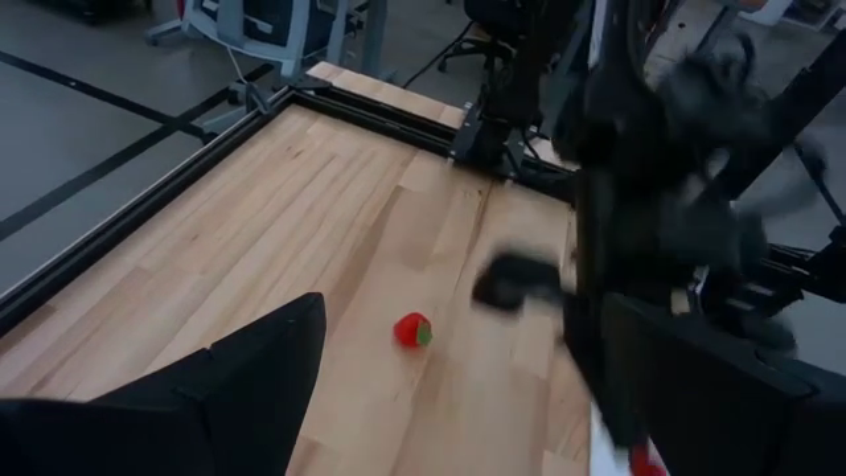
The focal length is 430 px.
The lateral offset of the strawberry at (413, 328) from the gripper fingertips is 25 millimetres left.
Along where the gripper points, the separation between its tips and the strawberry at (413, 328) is 315 millimetres.
